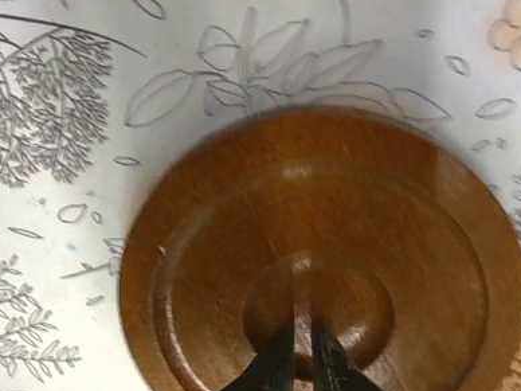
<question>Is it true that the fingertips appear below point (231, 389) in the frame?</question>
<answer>No.</answer>
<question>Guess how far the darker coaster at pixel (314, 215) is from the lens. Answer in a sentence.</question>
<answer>From the viewpoint of this photo, the darker coaster at pixel (314, 215) is 5.1 inches away.</answer>
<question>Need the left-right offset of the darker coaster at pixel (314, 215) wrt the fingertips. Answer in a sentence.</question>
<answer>The side offset from the fingertips to the darker coaster at pixel (314, 215) works out to 0.1 inches to the right.</answer>
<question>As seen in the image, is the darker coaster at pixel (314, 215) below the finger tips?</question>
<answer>No.</answer>
